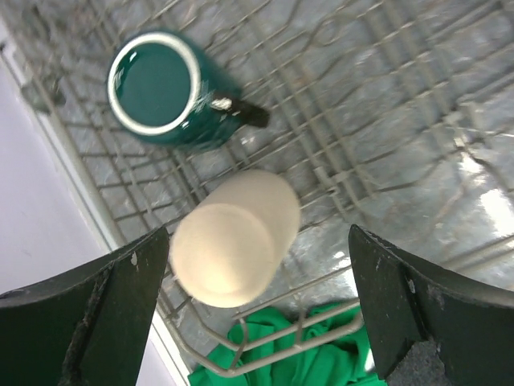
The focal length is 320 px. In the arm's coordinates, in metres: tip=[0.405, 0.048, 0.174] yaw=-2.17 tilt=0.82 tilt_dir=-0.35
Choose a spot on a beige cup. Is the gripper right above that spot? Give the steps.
Beige cup: at (230, 244)
Going straight down, the gripper lands at: (272, 221)
Gap right in the image ≈ -0.019 m
Gap up in the image ≈ -0.011 m
Image right, in the arm's axes = (cos(yaw), sin(yaw)) = (cos(-2.17), sin(-2.17)) = (-0.564, -0.826)
Image up, in the arm's axes = (-sin(yaw), cos(yaw)) = (0.826, -0.564)
Move = gap right * image right + gap up * image up = -0.019 * (-0.564, -0.826) + (-0.011) * (0.826, -0.564) = (0.002, 0.022) m
Goal = tip + move = (0.405, 0.048) + (0.002, 0.022) = (0.407, 0.070) m
Distance to move = sqrt(0.002^2 + 0.022^2) = 0.022 m
Lined up (within 0.02 m)? 0.022 >= 0.02, so no
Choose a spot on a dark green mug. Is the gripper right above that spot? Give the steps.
Dark green mug: at (172, 96)
Going straight down, the gripper lands at: (272, 221)
Gap right in the image ≈ -0.077 m
Gap up in the image ≈ 0.079 m
Image right, in the arm's axes = (cos(yaw), sin(yaw)) = (cos(-2.17), sin(-2.17)) = (-0.564, -0.826)
Image up, in the arm's axes = (-sin(yaw), cos(yaw)) = (0.826, -0.564)
Move = gap right * image right + gap up * image up = -0.077 * (-0.564, -0.826) + 0.079 * (0.826, -0.564) = (0.109, 0.019) m
Goal = tip + move = (0.405, 0.048) + (0.109, 0.019) = (0.514, 0.067) m
Distance to move = sqrt(0.109^2 + 0.019^2) = 0.111 m
Lined up (within 0.02 m)? 0.111 >= 0.02, so no
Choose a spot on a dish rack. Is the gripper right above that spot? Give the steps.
Dish rack: at (388, 94)
Going straight down, the gripper lands at: (272, 221)
Gap right in the image ≈ 0.075 m
Gap up in the image ≈ 0.094 m
Image right, in the arm's axes = (cos(yaw), sin(yaw)) = (cos(-2.17), sin(-2.17)) = (-0.564, -0.826)
Image up, in the arm's axes = (-sin(yaw), cos(yaw)) = (0.826, -0.564)
Move = gap right * image right + gap up * image up = 0.075 * (-0.564, -0.826) + 0.094 * (0.826, -0.564) = (0.035, -0.115) m
Goal = tip + move = (0.405, 0.048) + (0.035, -0.115) = (0.440, -0.067) m
Distance to move = sqrt(0.035^2 + (-0.115)^2) = 0.120 m
Lined up (within 0.02 m)? 0.120 >= 0.02, so no
